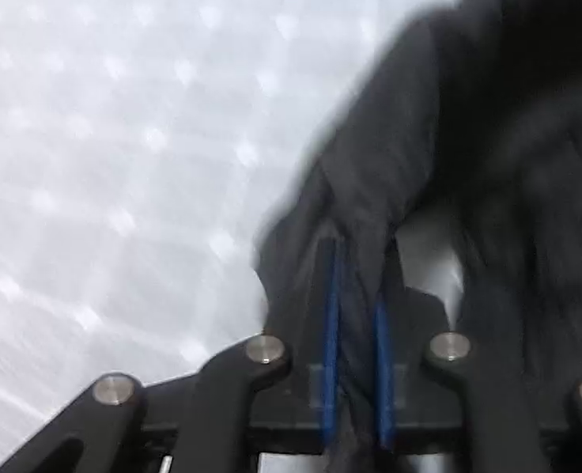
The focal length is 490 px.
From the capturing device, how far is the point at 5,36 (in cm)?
40.0

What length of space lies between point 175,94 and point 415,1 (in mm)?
221

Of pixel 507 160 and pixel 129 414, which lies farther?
pixel 507 160

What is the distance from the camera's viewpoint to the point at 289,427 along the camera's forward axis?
0.07 metres

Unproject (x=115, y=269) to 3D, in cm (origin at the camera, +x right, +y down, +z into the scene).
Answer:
(-10.3, 2.2, 27.3)

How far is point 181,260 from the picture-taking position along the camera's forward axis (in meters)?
0.27

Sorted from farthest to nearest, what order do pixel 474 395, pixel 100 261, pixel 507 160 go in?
pixel 100 261, pixel 507 160, pixel 474 395

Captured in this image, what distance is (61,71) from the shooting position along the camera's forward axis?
36.2 cm

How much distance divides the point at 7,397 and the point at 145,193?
0.16 metres

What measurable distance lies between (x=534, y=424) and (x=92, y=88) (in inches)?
14.70

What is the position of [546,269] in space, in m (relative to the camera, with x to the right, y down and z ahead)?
(0.117, 0.019, 0.204)

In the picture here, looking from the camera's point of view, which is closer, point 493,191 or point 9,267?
point 493,191

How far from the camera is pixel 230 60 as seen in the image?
0.35 metres

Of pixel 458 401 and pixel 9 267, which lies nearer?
pixel 458 401

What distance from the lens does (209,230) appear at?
0.929 feet

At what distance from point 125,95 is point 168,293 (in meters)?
0.17

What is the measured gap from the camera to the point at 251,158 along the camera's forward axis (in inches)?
12.11

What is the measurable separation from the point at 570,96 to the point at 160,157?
255 mm

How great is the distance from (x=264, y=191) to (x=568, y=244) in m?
0.18

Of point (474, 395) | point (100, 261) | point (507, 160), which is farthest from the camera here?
point (100, 261)

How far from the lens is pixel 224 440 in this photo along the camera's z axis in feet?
0.22

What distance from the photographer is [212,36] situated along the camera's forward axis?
1.213ft

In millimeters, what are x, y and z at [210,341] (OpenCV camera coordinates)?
(-43, 56, 251)
